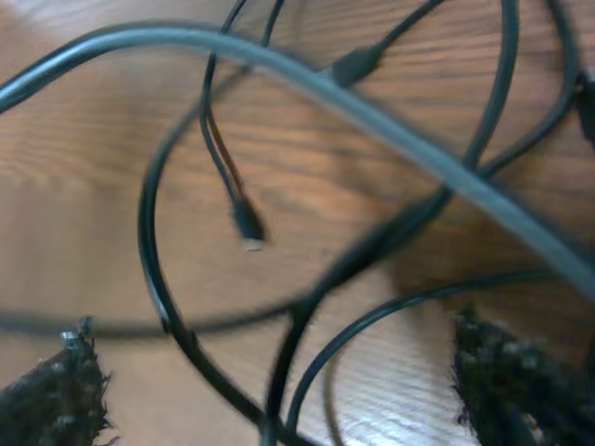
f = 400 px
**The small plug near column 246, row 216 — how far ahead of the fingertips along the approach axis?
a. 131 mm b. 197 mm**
a.

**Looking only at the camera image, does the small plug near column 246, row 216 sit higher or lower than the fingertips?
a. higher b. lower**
a.

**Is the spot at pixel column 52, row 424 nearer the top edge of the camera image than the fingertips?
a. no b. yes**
a.

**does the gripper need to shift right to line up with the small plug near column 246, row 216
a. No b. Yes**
a.

